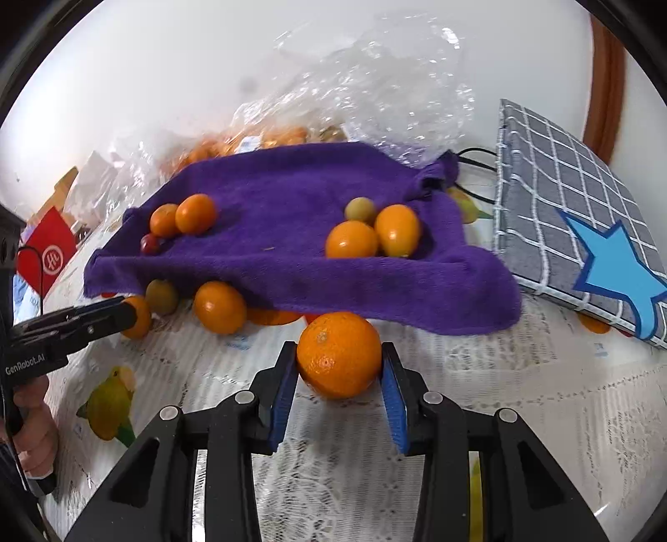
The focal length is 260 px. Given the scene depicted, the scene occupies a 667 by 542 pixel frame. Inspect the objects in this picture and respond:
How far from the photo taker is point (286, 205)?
23.9cm

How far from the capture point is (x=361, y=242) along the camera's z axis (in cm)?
15.4

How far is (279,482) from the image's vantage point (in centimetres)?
9.1

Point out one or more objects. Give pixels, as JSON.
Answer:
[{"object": "lace tablecloth", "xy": [542, 396]}, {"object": "grey checked cushion", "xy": [563, 200]}]

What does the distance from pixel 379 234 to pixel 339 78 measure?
30.3cm

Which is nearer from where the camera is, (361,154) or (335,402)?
(335,402)

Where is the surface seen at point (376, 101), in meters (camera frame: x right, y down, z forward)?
(0.049, -0.230, 0.266)

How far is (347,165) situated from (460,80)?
0.16m

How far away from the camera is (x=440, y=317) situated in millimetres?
130

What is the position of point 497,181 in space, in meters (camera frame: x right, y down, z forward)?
(0.161, -0.102, 0.209)

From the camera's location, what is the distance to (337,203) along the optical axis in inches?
8.85

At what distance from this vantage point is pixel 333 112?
30.7 cm

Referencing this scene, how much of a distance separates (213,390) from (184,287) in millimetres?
78

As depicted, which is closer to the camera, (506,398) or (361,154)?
(506,398)

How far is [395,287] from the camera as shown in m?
0.13

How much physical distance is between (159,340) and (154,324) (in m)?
0.02

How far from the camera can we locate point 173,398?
12.1 cm
